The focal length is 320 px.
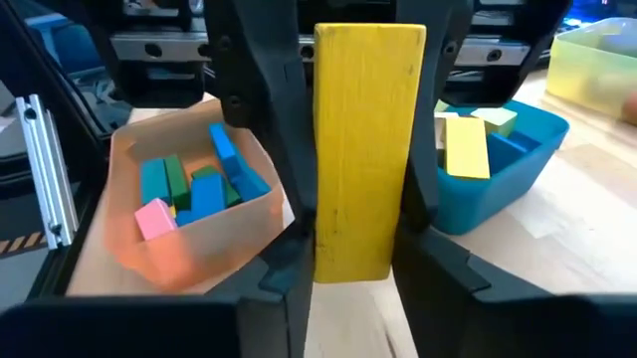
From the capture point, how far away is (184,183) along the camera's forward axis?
314 mm

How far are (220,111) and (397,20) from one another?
30.0 cm

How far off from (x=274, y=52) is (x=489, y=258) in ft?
0.764

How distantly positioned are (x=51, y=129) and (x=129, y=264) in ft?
0.673

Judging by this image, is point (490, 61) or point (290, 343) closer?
point (290, 343)

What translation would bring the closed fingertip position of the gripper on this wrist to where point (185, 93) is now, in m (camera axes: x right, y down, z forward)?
(-0.070, -0.057, 0.037)

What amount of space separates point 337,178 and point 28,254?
356mm

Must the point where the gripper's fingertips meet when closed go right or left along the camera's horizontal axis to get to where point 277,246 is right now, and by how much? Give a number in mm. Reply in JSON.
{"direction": "left", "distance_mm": 20}

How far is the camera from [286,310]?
0.192ft

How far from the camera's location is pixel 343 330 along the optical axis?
0.719 feet

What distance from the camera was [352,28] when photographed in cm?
7.5

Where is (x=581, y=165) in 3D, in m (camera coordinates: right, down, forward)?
(0.262, -0.012, 0.317)

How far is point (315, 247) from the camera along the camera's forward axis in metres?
0.094

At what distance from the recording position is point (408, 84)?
0.264 ft

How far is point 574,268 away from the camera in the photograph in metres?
0.235

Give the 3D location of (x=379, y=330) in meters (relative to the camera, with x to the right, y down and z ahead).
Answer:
(0.042, 0.103, 0.217)

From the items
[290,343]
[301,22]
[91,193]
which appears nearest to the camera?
[290,343]

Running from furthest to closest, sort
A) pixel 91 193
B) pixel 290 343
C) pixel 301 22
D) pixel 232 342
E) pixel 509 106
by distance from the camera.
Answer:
pixel 91 193 > pixel 509 106 > pixel 301 22 > pixel 290 343 > pixel 232 342

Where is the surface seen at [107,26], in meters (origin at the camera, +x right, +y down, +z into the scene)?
(-0.076, -0.055, 0.116)

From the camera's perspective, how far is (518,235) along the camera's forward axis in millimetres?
263

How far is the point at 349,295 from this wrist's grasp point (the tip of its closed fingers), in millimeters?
147

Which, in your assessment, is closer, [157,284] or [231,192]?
[157,284]

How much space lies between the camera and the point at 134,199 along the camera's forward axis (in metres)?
0.296

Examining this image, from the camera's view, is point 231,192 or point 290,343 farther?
point 231,192

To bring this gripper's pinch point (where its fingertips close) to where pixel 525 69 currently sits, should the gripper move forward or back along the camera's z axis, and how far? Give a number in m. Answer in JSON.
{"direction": "forward", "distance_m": 0.031}

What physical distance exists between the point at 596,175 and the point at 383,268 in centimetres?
32.1

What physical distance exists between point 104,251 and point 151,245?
0.409ft
